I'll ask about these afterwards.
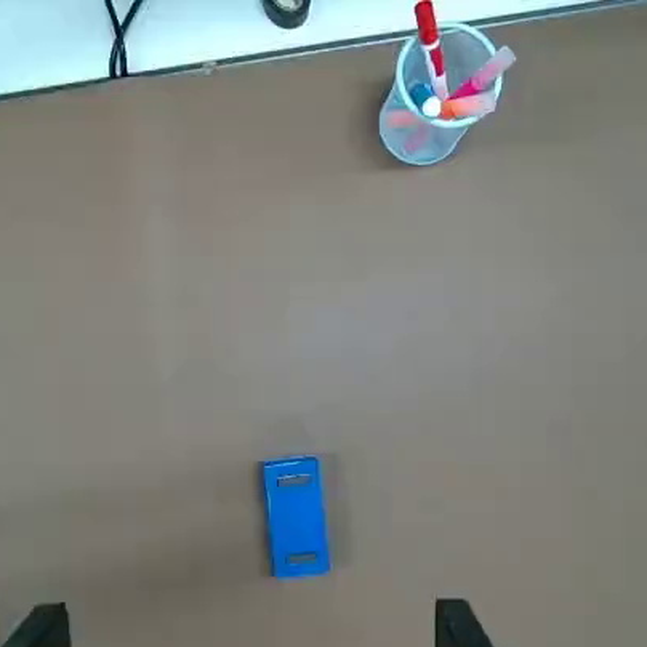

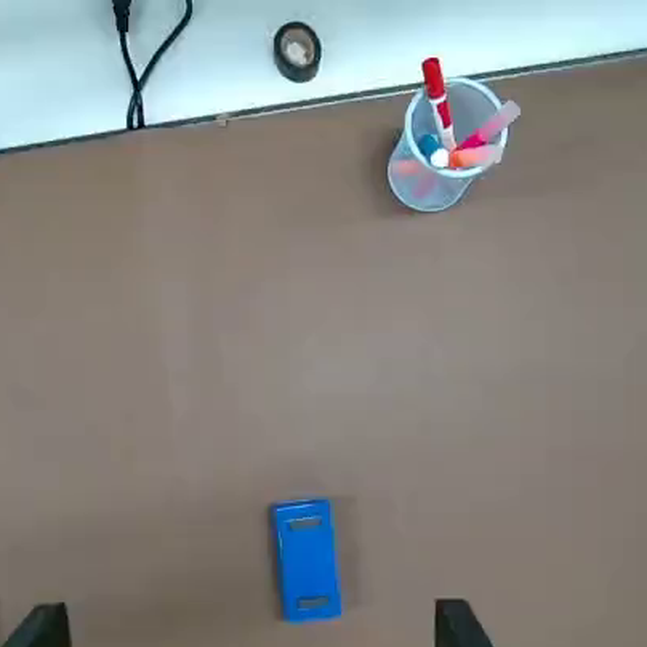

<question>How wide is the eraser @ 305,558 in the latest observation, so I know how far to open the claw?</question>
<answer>2.3 in wide.</answer>
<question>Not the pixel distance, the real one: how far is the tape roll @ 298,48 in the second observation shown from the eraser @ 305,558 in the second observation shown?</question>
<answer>Somewhere around 20.1 in.</answer>
